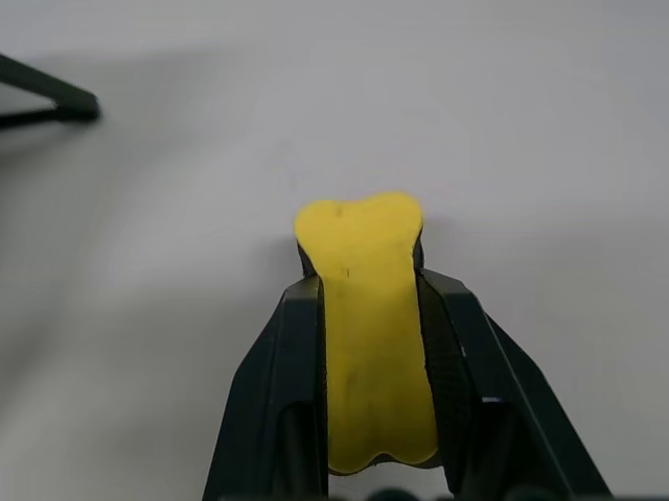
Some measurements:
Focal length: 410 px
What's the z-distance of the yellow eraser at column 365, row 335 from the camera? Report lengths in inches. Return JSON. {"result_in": 3.5}
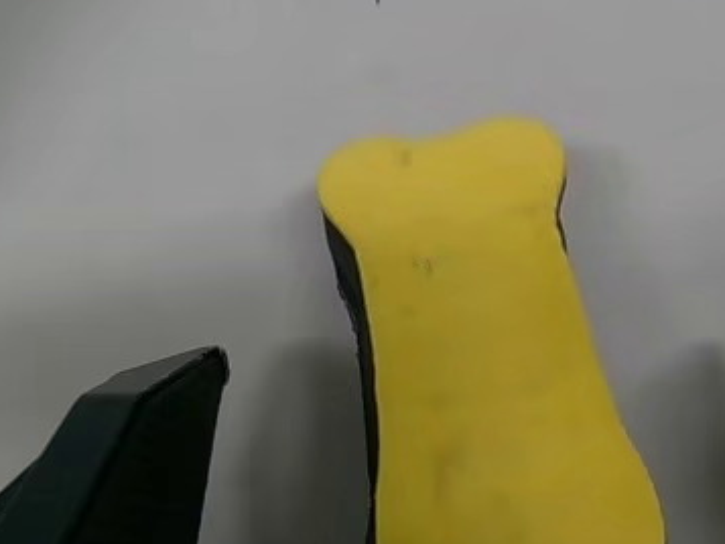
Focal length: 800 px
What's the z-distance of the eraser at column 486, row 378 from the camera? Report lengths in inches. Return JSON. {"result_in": 3.8}
